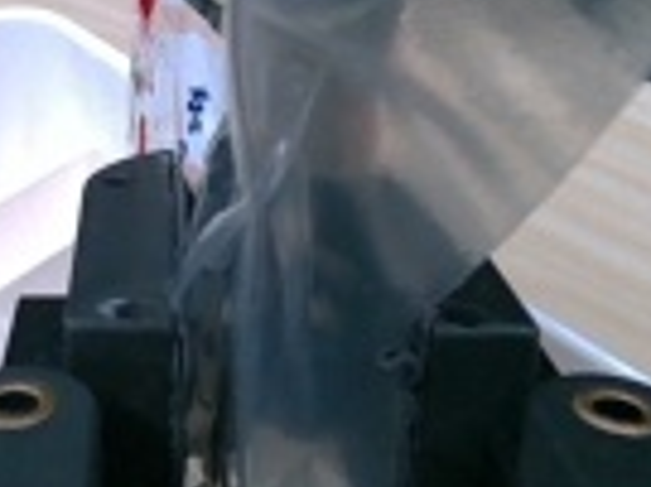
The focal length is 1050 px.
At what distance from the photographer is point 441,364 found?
0.080m

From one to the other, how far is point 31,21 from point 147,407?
0.740 ft

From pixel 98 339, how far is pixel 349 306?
0.019 m

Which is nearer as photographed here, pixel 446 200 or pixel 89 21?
pixel 446 200

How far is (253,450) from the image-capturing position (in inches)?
3.26

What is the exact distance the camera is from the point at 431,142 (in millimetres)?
78

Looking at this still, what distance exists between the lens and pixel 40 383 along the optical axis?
0.072 meters

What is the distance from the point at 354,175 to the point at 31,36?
22.8 cm

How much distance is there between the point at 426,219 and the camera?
0.262 ft

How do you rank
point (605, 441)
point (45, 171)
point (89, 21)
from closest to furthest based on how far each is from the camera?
point (605, 441), point (45, 171), point (89, 21)

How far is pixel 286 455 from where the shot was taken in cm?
8.3

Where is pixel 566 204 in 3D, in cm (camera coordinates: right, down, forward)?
(7.5, -1.3, 35.2)

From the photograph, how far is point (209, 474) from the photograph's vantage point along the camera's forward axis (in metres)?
0.085

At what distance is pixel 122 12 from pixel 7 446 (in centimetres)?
39.6

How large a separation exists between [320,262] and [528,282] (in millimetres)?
258

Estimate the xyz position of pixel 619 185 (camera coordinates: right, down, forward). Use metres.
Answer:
(0.093, -0.019, 0.359)

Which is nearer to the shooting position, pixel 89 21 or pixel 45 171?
pixel 45 171

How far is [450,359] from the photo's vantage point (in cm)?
8.0

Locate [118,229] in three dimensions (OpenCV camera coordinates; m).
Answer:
(-0.018, -0.001, 0.090)

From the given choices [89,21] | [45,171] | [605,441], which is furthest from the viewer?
[89,21]

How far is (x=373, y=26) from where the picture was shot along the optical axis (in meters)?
0.074
